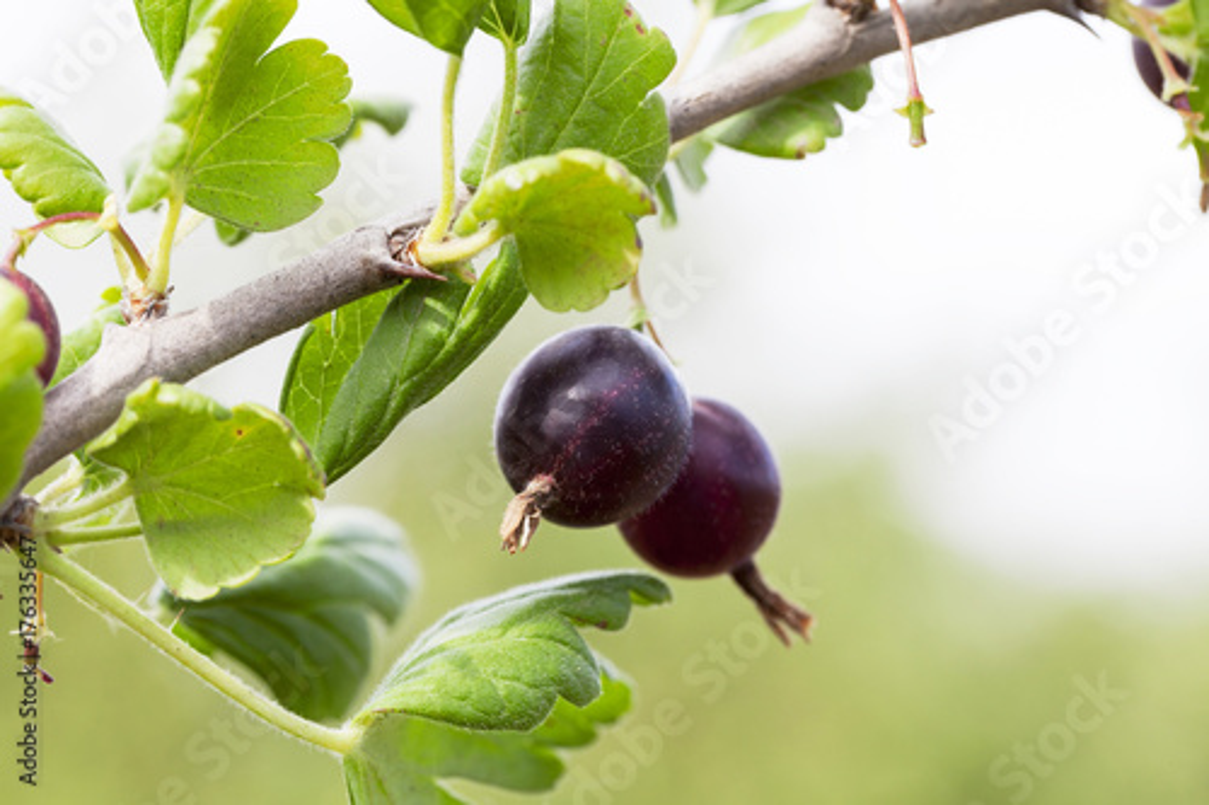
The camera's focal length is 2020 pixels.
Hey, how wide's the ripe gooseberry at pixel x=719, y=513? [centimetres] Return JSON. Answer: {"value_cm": 1.2}
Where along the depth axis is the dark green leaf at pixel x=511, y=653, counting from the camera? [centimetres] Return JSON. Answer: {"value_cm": 13.1}
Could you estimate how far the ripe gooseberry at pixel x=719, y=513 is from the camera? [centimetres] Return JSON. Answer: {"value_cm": 15.5}
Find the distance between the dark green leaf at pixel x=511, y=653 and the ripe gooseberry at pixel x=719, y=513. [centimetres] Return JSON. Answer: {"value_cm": 3.0}
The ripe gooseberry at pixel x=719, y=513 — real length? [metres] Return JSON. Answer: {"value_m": 0.020}
